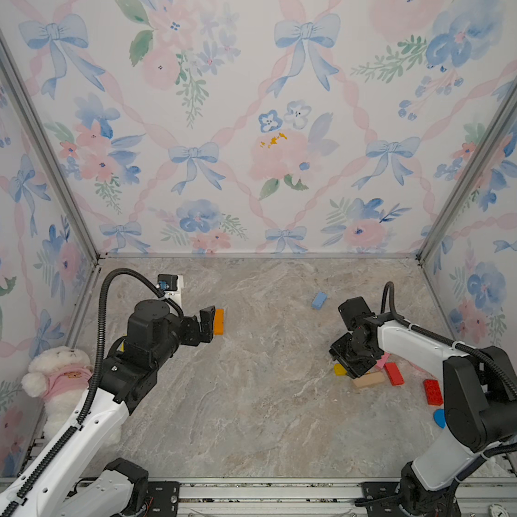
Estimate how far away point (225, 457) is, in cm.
81.4
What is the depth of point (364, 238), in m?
1.210
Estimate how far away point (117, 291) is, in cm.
112.9
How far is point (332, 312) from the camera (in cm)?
108.0
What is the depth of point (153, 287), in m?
0.614
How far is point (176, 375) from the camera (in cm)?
94.1
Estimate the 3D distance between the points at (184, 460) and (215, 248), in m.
0.700
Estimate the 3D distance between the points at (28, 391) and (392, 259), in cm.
116.3
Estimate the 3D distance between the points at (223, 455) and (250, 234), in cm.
70.4
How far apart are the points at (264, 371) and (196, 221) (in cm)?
54.4
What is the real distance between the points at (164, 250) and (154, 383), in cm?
75.7
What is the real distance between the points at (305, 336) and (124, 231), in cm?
69.7
